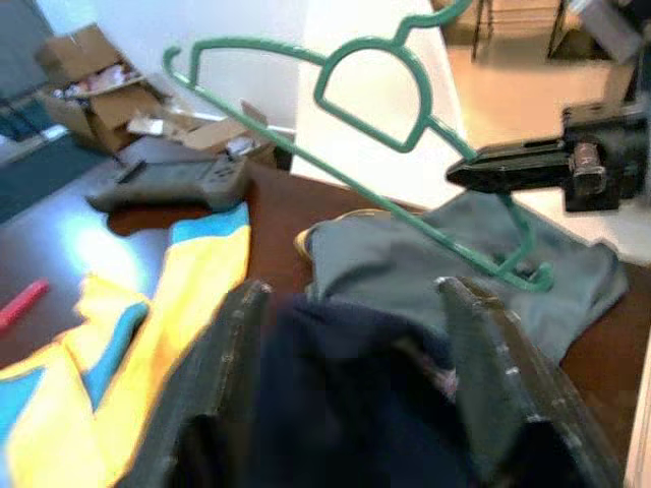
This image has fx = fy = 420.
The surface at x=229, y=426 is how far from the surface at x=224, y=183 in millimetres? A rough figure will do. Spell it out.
Three hundred ninety-nine millimetres.
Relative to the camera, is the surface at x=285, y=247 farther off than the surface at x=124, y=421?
Yep.
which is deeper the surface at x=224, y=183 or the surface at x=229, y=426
The surface at x=224, y=183.
